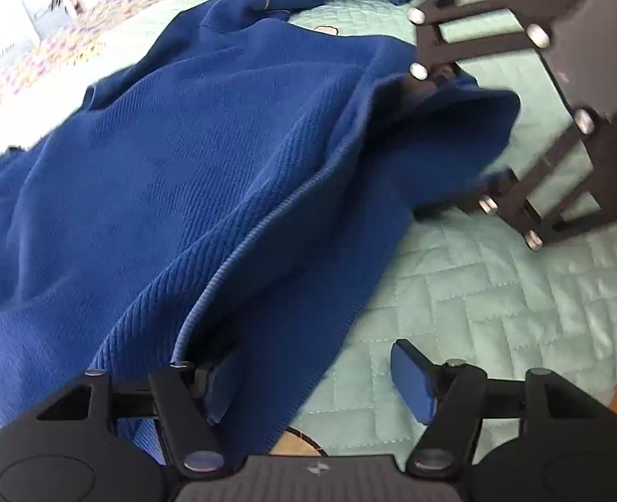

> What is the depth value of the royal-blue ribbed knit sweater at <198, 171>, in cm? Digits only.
22.4
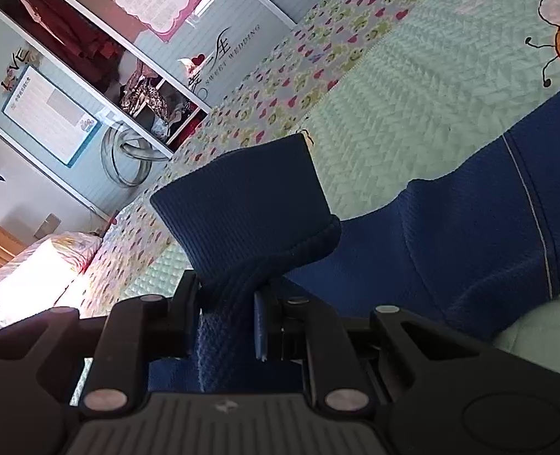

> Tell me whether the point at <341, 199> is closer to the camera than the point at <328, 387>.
nope
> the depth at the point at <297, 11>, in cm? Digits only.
193.3
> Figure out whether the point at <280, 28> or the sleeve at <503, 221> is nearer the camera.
sleeve at <503, 221>
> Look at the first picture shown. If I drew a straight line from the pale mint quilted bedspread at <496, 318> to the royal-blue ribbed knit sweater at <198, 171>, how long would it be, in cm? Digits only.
18.1
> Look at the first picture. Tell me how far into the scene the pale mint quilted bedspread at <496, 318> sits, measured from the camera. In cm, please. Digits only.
15.7
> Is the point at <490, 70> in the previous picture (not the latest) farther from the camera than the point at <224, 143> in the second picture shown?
nope
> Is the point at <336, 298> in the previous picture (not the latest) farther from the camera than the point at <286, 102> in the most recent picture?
nope
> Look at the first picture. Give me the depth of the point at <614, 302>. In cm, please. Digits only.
14.4
